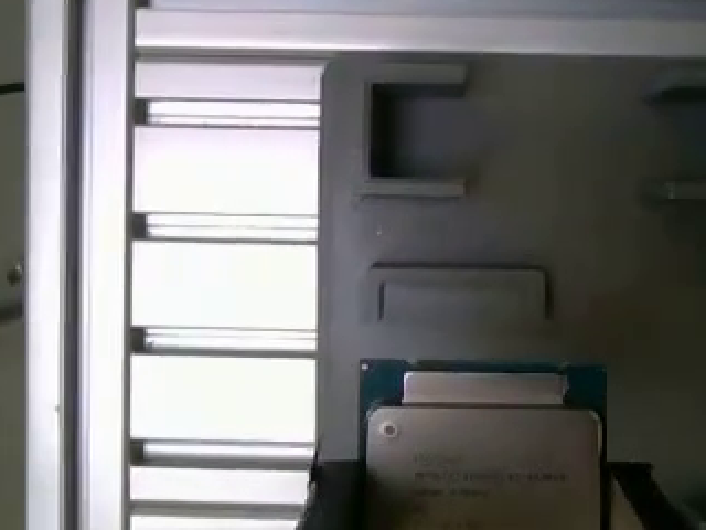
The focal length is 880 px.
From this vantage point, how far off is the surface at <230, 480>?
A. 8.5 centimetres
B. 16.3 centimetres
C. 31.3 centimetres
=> C.
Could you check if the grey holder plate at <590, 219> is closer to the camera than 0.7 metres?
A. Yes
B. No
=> A.
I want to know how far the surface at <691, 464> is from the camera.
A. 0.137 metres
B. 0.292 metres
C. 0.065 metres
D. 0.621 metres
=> B.
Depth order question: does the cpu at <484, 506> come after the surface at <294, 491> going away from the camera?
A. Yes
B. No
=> B.
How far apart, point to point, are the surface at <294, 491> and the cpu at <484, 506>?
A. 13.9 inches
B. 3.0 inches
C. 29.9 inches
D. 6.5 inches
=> D.
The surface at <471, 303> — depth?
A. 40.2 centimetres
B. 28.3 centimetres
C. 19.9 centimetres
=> B.
